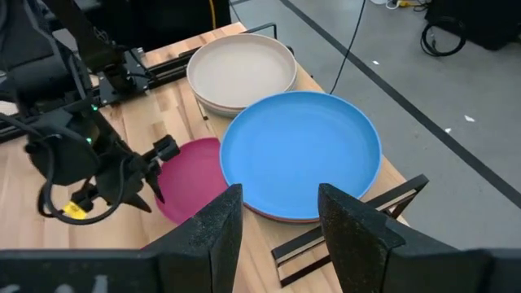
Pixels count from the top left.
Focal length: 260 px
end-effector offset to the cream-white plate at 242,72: left: 40 mm / up: 11 mm / forward: 427 mm
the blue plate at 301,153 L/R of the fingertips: right
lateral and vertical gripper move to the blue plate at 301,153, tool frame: right: 48 mm / down: 79 mm
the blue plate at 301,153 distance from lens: 359 mm
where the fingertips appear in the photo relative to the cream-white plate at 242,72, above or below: below
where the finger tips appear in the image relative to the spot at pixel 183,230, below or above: above
